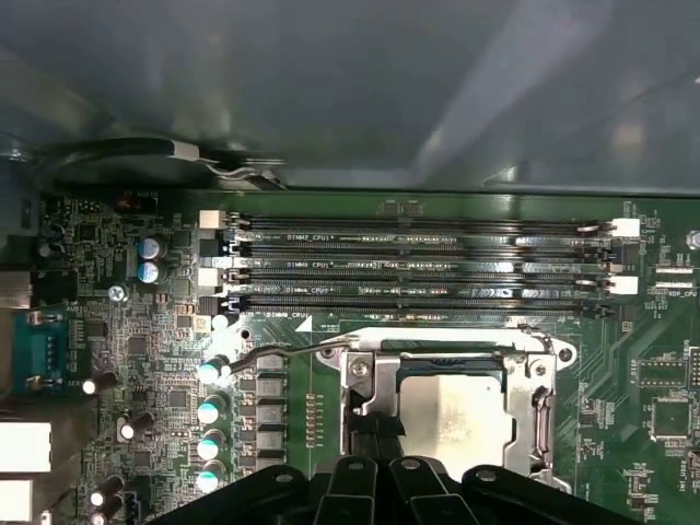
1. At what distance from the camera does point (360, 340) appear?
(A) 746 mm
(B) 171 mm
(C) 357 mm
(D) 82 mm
(B) 171 mm
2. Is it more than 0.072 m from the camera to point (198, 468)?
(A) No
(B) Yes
(B) Yes
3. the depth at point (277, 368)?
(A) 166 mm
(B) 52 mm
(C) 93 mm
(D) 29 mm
(A) 166 mm
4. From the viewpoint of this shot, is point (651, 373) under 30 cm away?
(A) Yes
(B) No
(A) Yes
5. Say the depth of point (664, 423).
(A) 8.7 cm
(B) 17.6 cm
(B) 17.6 cm
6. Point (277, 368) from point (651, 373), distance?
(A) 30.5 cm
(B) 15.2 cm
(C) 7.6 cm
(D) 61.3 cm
(B) 15.2 cm
